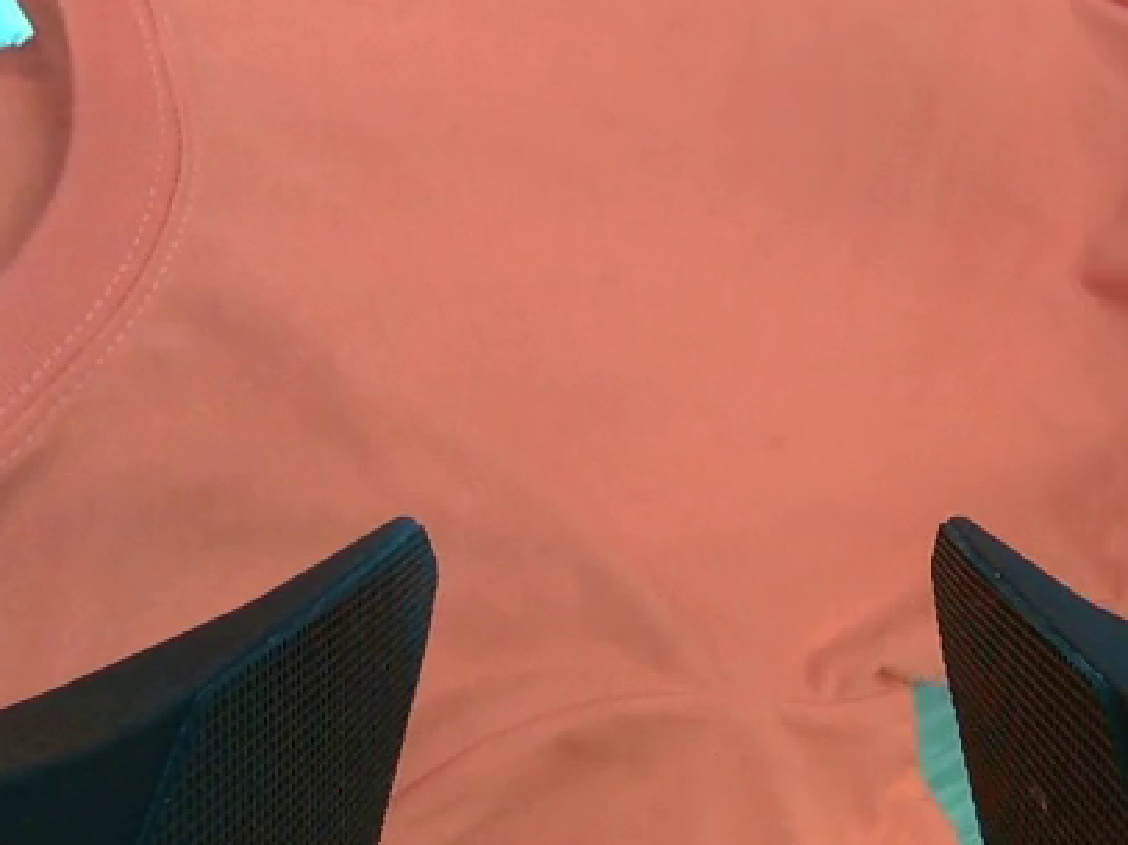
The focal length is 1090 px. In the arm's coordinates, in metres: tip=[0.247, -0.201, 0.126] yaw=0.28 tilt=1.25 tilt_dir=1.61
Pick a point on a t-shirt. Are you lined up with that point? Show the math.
T-shirt: pixel (679, 168)
Going straight down, the gripper lands at: (396, 608)
Error right in the image ≈ 0.072 m
Error up in the image ≈ 0.129 m
Image right, in the arm's axes = (cos(yaw), sin(yaw)) = (cos(0.28), sin(0.28)) = (0.961, 0.276)
Image up, in the arm's axes = (-sin(yaw), cos(yaw)) = (-0.276, 0.961)
Move = error right × image right + error up × image up = 0.072 × (0.961, 0.276) + 0.129 × (-0.276, 0.961) = (0.034, 0.144) m
Goal = tip + move = (0.247, -0.201) + (0.034, 0.144) = (0.281, -0.057) m
Length of the move = √(0.034² + 0.144²) = 0.148 m
Lined up (within 0.02 m)? 0.148 ≥ 0.02, so no
